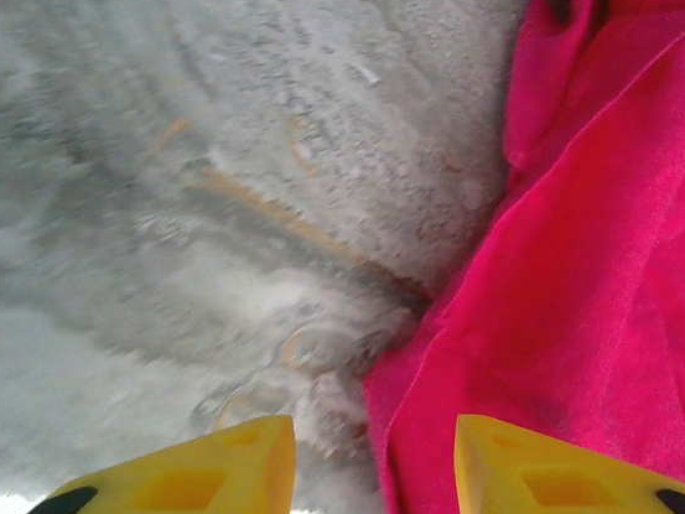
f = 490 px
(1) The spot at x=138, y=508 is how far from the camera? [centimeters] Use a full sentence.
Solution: Along the camera's viewing axis, the spot at x=138, y=508 is 6.1 cm out.
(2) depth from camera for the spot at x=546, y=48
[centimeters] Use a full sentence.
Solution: From where the picture was taken, the spot at x=546, y=48 is about 15.0 cm away.
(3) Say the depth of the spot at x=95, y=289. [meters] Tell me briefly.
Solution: The spot at x=95, y=289 sits 0.111 m from the camera.
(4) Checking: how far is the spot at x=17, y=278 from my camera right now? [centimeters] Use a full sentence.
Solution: Relative to the camera, the spot at x=17, y=278 sits at a depth of 10.4 cm.
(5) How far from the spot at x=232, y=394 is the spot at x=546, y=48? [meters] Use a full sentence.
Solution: The distance from the spot at x=546, y=48 to the spot at x=232, y=394 is 0.140 m.
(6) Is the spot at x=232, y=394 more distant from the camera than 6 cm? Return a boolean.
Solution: True
